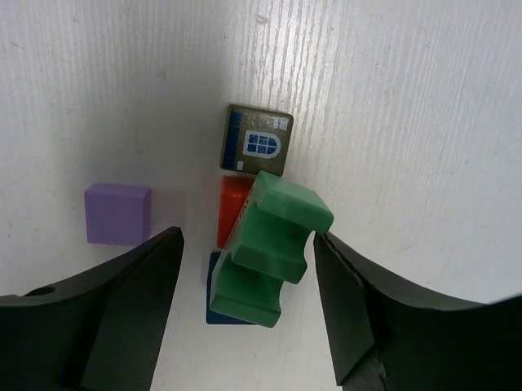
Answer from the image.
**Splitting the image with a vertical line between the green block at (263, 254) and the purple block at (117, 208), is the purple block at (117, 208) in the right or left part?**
left

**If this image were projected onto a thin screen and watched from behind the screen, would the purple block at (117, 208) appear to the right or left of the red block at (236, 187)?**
right

